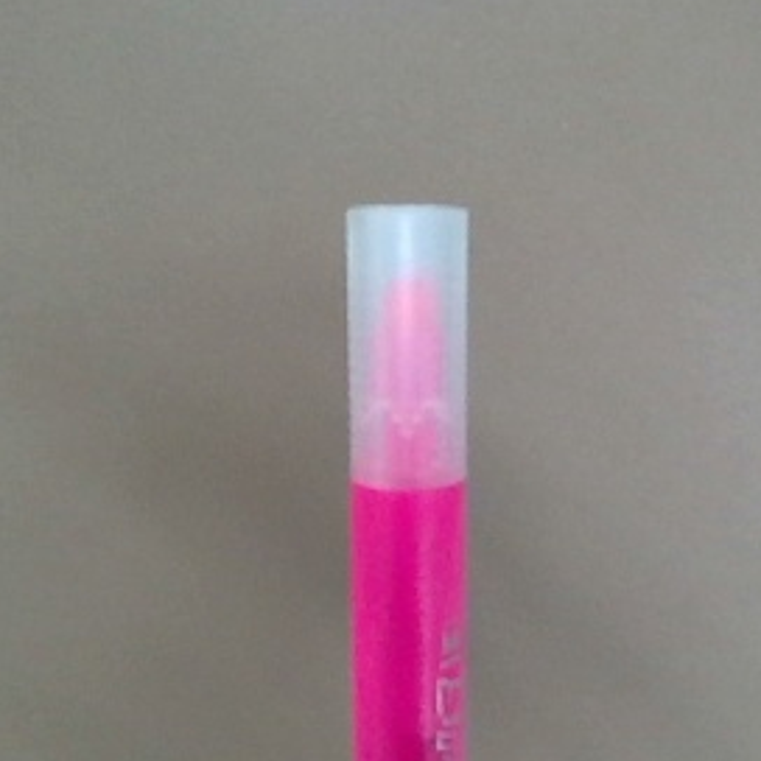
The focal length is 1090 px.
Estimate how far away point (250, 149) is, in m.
0.317
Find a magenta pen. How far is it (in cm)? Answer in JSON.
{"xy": [409, 630], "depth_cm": 14.4}
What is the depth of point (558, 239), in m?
0.344
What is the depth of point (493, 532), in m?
0.377
